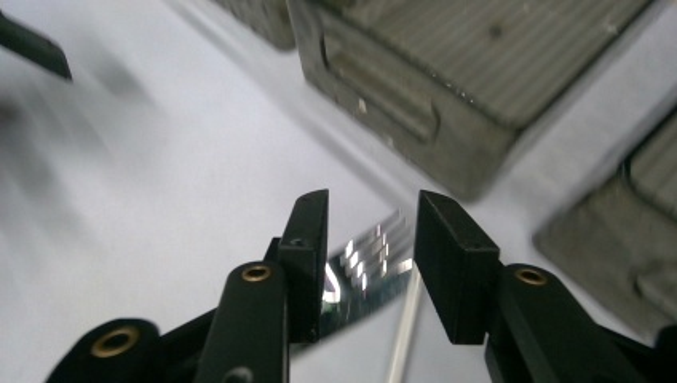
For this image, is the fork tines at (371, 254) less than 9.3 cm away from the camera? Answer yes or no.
No
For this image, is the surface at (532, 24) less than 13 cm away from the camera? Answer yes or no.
No
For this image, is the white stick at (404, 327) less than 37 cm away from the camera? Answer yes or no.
Yes
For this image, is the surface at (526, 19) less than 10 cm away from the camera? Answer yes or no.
No
